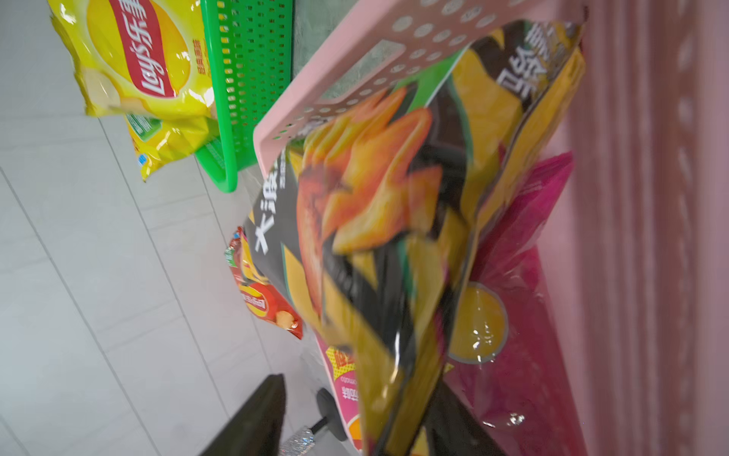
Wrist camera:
1. In this image, how far are the gripper's fingertips from the green basket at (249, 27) in mm?
roughly 276 mm
